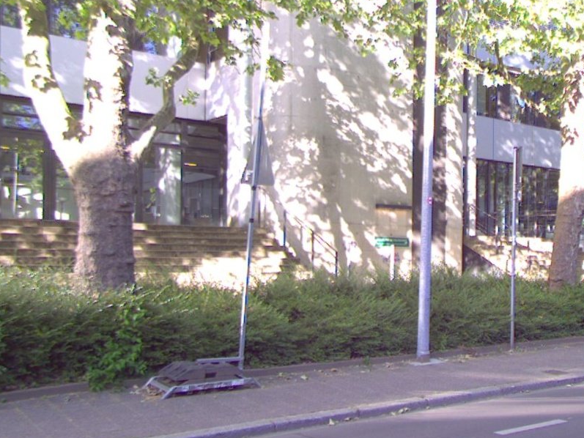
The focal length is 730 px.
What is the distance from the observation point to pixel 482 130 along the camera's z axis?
29.1m

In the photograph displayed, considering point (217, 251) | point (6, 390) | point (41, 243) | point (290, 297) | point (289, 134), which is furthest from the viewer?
point (289, 134)

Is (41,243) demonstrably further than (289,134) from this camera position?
No

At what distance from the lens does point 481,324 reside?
1130cm

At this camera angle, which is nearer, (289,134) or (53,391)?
(53,391)

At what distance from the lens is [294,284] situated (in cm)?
1094

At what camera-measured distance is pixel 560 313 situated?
1248 cm

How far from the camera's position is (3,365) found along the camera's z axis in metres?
7.56

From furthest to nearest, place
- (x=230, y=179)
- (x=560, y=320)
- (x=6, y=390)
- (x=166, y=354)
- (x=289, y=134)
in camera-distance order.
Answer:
(x=230, y=179) → (x=289, y=134) → (x=560, y=320) → (x=166, y=354) → (x=6, y=390)

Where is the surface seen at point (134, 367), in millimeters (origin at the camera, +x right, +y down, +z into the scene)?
(-1713, 1590, 8401)

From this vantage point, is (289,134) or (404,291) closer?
(404,291)

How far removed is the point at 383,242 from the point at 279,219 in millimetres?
3053

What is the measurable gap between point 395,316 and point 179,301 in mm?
3131

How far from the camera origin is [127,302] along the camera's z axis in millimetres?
8603

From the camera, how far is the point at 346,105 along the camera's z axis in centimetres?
1982

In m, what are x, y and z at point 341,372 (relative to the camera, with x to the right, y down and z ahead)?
(0.65, 1.90, 9.28)

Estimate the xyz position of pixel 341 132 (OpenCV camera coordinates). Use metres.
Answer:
(1.39, -2.25, 19.69)

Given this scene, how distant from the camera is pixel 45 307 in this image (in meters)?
8.06

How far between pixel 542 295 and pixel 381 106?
9.20 metres

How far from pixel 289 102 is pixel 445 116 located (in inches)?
201

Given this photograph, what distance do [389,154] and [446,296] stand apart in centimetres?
936

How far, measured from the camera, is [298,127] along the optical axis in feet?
63.7

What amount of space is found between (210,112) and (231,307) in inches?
539
